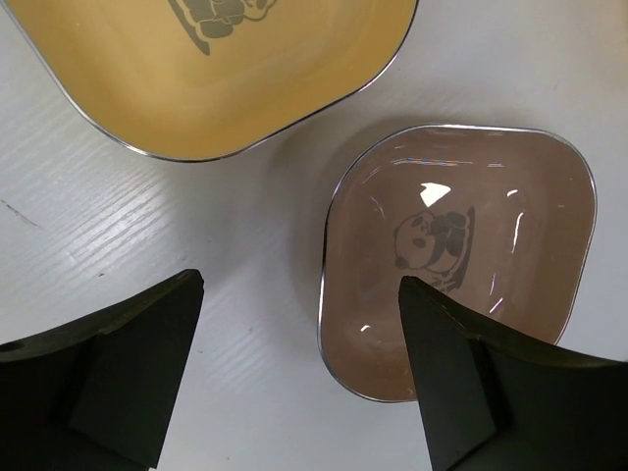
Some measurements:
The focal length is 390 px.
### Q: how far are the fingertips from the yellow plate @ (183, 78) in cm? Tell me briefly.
10.4 cm, roughly.

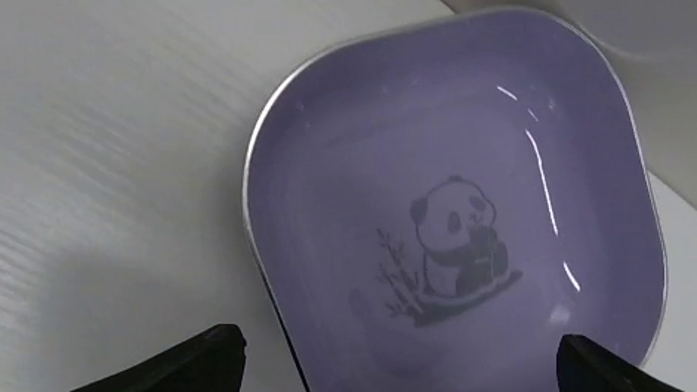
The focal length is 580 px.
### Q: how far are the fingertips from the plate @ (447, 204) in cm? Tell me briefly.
7.9 cm, roughly.

